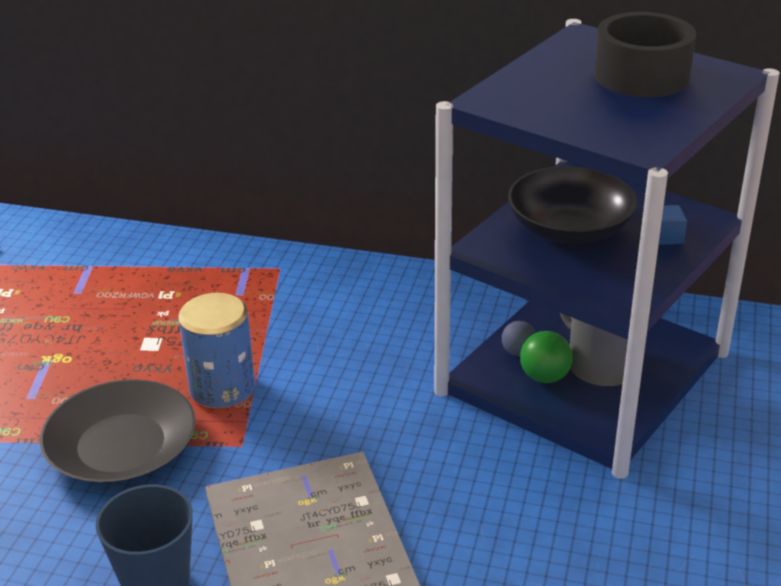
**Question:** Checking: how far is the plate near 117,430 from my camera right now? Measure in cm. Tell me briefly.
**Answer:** Depth: 131 centimeters.

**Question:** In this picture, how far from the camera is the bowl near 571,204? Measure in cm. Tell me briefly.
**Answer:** Looks like 132 centimeters.

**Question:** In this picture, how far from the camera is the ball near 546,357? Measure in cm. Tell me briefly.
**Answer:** Roughly 131 centimeters.

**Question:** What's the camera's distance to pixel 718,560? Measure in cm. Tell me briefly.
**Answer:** Around 115 centimeters.

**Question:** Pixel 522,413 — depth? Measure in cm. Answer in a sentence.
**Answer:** I'd estimate 130 centimeters.

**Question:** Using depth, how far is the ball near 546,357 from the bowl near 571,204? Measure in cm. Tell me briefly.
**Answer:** Looks like 17 centimeters.

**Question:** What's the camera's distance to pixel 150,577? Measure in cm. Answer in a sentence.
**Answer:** I'd say 108 centimeters.

